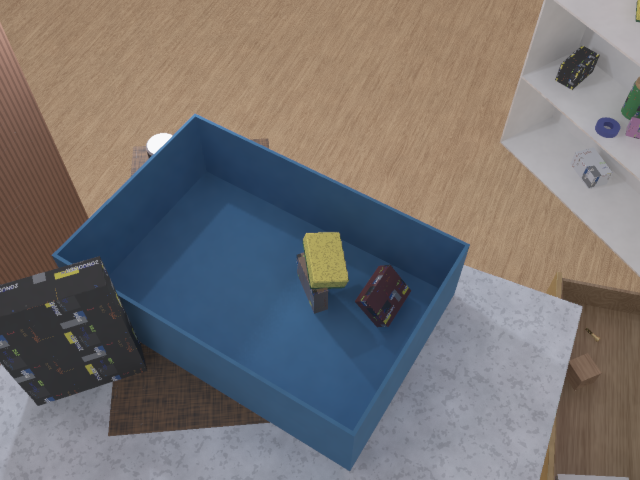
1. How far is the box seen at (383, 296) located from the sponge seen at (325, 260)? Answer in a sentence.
The real-world distance between the box seen at (383, 296) and the sponge seen at (325, 260) is approximately 0.4 feet.
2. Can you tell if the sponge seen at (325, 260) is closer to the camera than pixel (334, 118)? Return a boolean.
True
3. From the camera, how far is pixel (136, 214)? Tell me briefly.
The camera sees pixel (136, 214) at a depth of 4.4 feet.
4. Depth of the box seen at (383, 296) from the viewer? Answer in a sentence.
The box seen at (383, 296) lies at roughly 4.2 feet from the camera.
